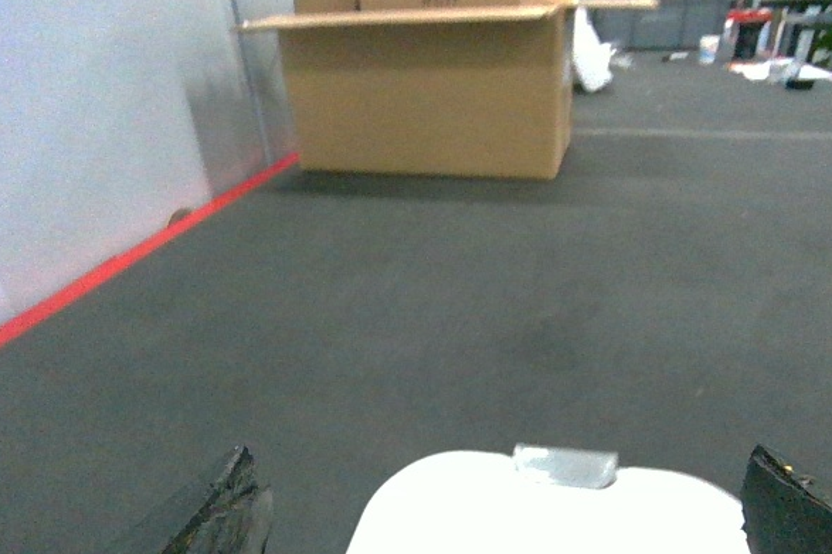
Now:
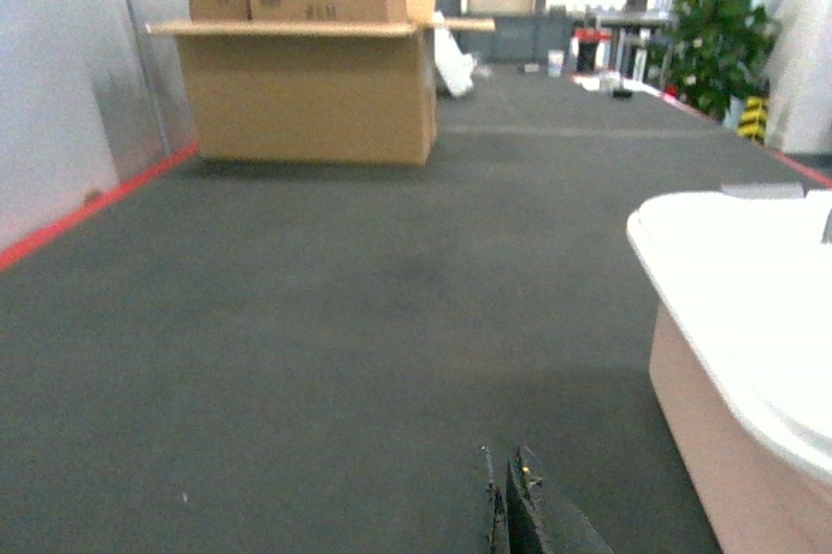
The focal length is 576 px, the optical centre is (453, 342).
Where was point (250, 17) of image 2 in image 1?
[358, 8]
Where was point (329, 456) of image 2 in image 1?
out of view
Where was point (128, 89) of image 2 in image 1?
[227, 94]
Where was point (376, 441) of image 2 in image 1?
out of view
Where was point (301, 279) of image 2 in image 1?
[387, 349]
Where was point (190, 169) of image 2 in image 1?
[286, 183]
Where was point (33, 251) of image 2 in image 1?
[95, 287]
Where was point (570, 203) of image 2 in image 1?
[754, 239]
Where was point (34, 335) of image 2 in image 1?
[51, 417]
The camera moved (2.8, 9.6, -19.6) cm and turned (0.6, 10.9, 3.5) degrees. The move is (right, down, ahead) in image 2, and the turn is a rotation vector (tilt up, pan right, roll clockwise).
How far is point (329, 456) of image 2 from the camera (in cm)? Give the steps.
Match in image 1: out of view, so can't triangulate
Depth ~ 43.4 cm
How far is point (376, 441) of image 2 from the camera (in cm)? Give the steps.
Match in image 1: out of view, so can't triangulate
Depth ~ 44.9 cm
